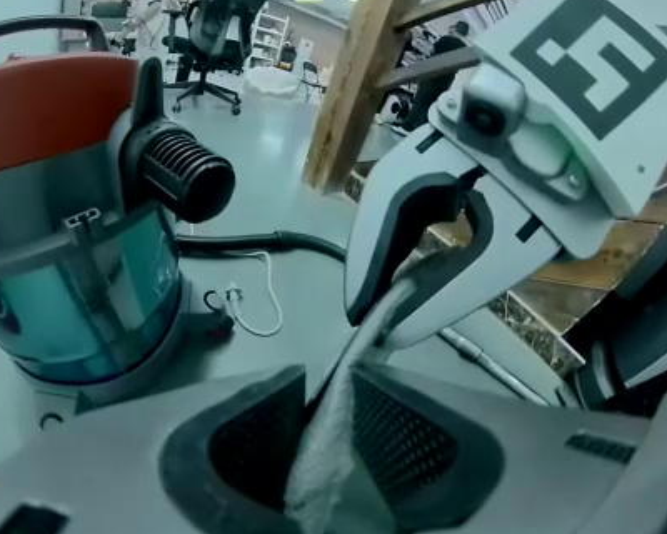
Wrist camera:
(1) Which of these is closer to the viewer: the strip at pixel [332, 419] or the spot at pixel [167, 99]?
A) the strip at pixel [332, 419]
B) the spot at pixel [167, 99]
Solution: A) the strip at pixel [332, 419]
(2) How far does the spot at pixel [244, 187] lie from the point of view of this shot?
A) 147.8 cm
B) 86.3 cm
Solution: B) 86.3 cm
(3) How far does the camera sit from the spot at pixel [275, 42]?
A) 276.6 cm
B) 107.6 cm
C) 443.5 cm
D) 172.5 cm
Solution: C) 443.5 cm
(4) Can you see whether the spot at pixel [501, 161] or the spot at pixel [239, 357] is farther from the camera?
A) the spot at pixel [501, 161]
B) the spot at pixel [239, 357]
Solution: B) the spot at pixel [239, 357]
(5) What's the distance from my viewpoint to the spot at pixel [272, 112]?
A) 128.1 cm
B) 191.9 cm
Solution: B) 191.9 cm
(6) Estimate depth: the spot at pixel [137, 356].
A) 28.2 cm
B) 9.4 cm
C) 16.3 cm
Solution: A) 28.2 cm
